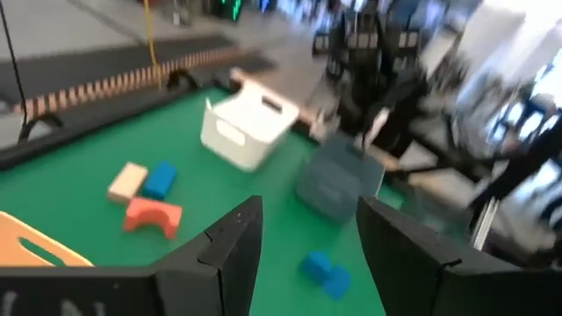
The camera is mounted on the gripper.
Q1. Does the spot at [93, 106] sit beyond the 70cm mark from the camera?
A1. yes

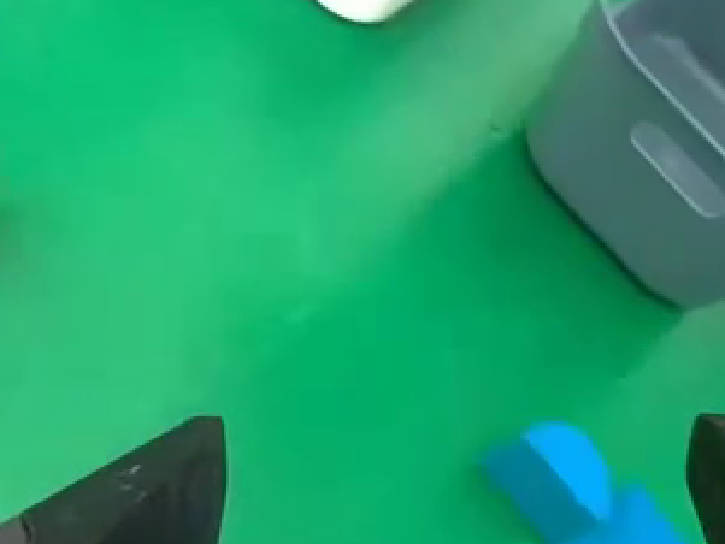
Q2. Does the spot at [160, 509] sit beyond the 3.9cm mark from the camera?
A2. yes

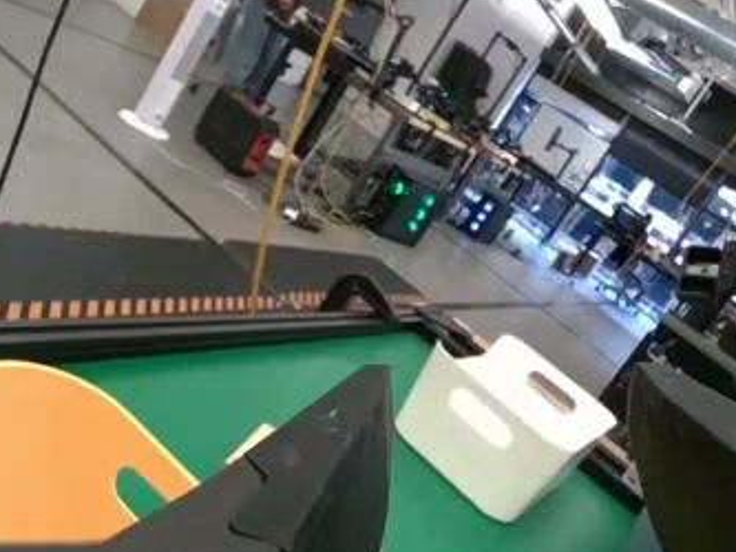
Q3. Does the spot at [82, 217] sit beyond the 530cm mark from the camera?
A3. no

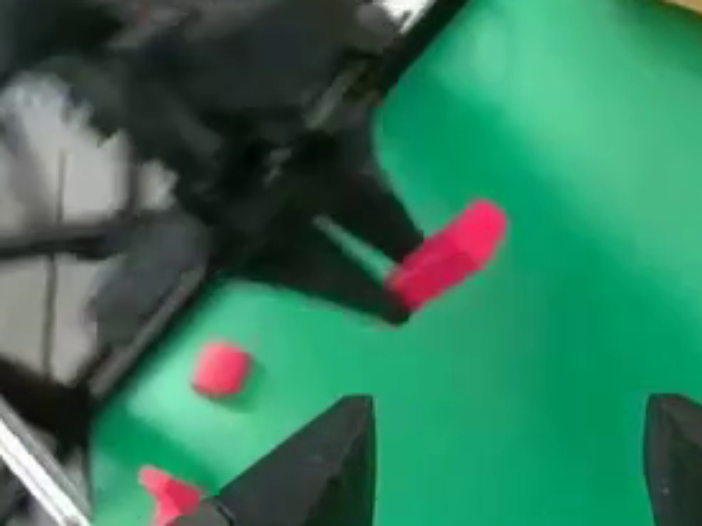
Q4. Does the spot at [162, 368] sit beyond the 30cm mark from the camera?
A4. yes

